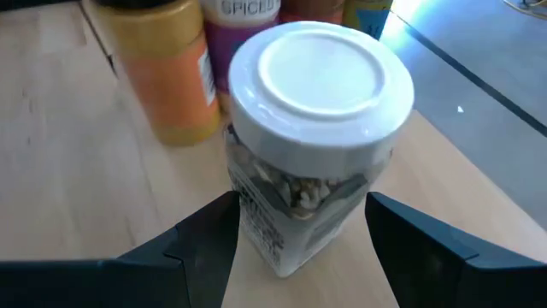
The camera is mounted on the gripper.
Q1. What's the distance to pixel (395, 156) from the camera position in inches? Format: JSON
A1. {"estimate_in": 7.3}

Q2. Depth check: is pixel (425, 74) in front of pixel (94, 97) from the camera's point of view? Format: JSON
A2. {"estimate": false}

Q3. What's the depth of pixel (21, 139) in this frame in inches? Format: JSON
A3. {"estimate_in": 9.2}

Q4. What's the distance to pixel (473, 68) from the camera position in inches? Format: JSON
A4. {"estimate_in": 64.4}

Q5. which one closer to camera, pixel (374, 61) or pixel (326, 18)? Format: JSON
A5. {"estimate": "pixel (374, 61)"}

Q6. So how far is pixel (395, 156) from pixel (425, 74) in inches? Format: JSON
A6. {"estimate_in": 65.3}

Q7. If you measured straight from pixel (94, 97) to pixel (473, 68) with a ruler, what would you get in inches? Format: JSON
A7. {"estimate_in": 77.6}

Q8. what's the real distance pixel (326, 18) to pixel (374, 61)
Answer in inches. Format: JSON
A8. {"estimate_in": 4.3}

